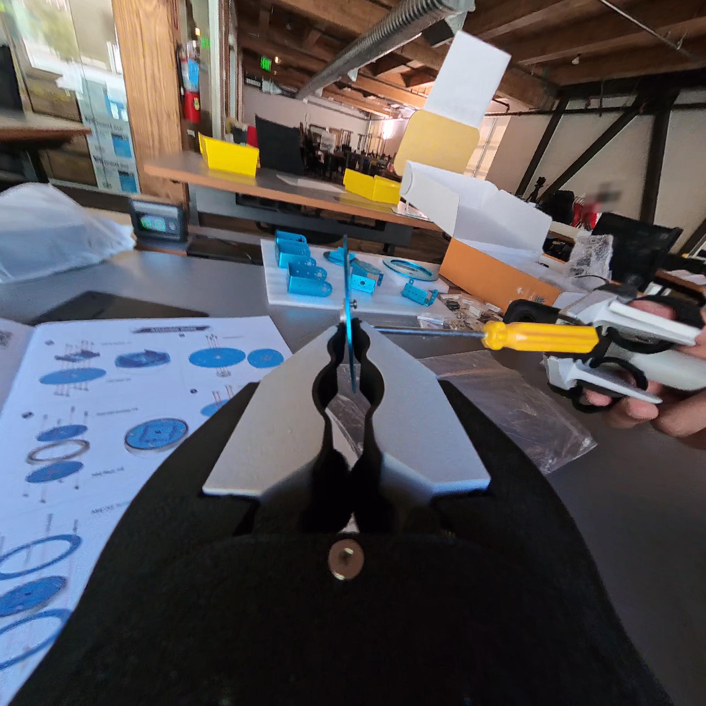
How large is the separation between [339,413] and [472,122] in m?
1.449

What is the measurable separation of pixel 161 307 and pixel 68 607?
0.281 metres

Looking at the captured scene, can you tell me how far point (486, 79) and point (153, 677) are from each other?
5.167 feet

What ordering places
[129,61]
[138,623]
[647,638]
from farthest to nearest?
1. [129,61]
2. [647,638]
3. [138,623]

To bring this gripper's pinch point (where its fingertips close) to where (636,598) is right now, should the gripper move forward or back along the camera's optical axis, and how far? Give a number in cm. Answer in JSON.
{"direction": "forward", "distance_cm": 4.0}

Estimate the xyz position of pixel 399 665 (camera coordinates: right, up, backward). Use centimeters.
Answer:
(0.6, -4.1, -3.9)

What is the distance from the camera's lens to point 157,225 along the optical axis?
1.573 ft

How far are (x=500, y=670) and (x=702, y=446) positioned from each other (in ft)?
0.957

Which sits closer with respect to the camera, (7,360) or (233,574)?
(233,574)

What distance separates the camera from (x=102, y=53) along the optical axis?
2701 millimetres

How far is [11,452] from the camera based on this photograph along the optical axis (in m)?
0.173

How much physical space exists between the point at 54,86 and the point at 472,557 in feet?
15.052

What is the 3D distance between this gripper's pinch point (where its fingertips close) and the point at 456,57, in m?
1.354

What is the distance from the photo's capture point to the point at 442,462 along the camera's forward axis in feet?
0.230

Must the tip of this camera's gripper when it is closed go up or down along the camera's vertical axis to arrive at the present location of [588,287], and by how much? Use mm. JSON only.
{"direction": "up", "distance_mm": 119}

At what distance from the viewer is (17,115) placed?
1242mm

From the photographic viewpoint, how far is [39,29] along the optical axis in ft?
8.332

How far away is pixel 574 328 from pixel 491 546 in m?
0.164

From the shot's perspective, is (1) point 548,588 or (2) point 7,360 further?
(2) point 7,360

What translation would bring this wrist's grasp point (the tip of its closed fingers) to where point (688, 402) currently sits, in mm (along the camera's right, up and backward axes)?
(231, -49, -51)

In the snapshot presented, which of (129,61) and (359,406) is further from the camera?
(129,61)

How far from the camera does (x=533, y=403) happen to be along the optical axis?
0.348 meters

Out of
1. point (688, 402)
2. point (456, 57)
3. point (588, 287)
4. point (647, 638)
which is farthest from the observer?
point (456, 57)

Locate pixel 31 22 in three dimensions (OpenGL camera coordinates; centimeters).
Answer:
(-272.1, 279.6, -250.7)

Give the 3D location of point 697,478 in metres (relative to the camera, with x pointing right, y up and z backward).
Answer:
(0.356, -0.130, -0.306)

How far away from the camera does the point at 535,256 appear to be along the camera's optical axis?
31.57 inches

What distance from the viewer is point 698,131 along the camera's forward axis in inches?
181.89
